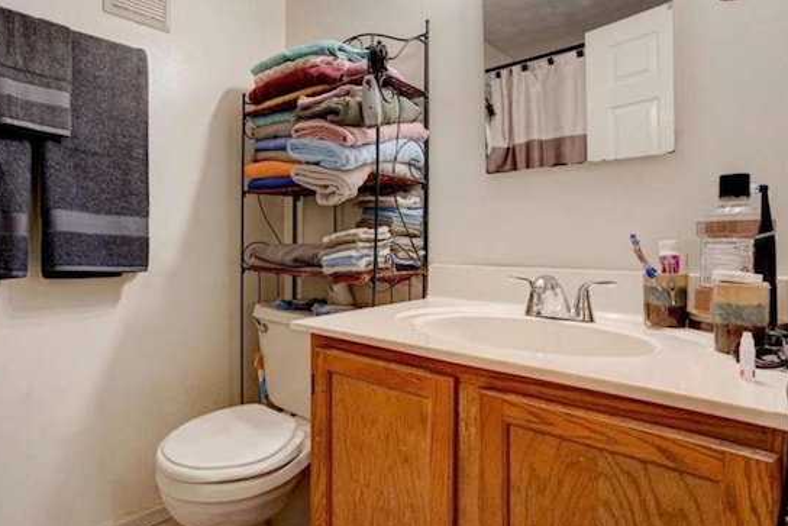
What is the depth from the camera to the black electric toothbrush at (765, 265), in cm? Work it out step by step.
Edge pixels: (766, 184), (770, 329)
True span across the line of sight ~ 26.1 cm
Span in pixels = sqrt((770 - 766)**2 + (329 - 184)**2) = 145 px
Focal length ~ 460 px
Distance = focal length * true span / span in pixels = 460 * 26.1 / 145 = 82.8 cm
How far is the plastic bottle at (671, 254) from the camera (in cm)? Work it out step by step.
Edge pixels: (670, 239), (670, 274)
True span across the line of sight ~ 7.0 cm
Span in pixels = 274 - 239 = 35 px
Distance = focal length * true span / span in pixels = 460 * 7.0 / 35 = 92.0 cm
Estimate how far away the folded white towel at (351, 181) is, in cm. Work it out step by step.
Edge pixels: (295, 182), (422, 181)
True span across the line of sight ~ 36.0 cm
Span in pixels = sqrt((422 - 295)**2 + (182 - 181)**2) = 127 px
Distance = focal length * true span / span in pixels = 460 * 36.0 / 127 = 130.4 cm
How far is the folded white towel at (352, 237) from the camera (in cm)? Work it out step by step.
Edge pixels: (321, 239), (390, 232)
True span across the line of sight ~ 19.5 cm
Span in pixels = sqrt((390 - 321)**2 + (239 - 232)**2) = 69 px
Distance = focal length * true span / span in pixels = 460 * 19.5 / 69 = 130.0 cm
